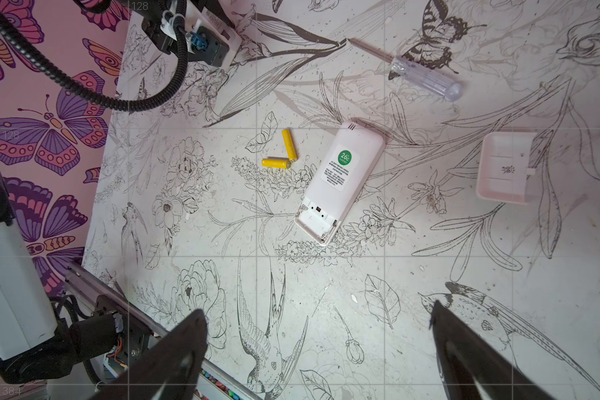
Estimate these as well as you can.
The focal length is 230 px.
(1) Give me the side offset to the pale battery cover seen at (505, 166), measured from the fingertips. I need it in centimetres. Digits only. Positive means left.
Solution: -16.1
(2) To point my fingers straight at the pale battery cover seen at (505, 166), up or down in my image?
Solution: up
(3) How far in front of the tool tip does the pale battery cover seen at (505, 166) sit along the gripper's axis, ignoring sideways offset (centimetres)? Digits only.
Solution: 11.9
